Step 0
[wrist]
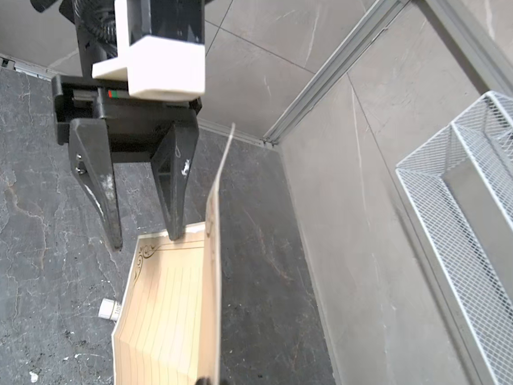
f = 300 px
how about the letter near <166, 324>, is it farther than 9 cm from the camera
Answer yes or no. yes
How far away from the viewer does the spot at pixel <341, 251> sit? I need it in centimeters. About 66.3 cm.
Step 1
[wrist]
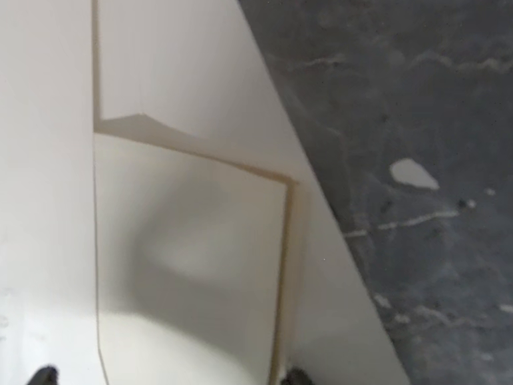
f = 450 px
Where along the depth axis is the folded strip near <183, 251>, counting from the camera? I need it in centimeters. Roughly 10.6 cm from the viewpoint.
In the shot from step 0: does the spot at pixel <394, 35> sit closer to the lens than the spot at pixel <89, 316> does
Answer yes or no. no
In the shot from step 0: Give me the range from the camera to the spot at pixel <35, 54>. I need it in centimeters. Somewhere near 58.3 cm.
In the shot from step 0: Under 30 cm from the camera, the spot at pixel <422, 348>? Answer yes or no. no
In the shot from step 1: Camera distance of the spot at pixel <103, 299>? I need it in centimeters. Somewhere near 11.3 cm.
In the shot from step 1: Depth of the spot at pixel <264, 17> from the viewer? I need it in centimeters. 9.3 cm or so.
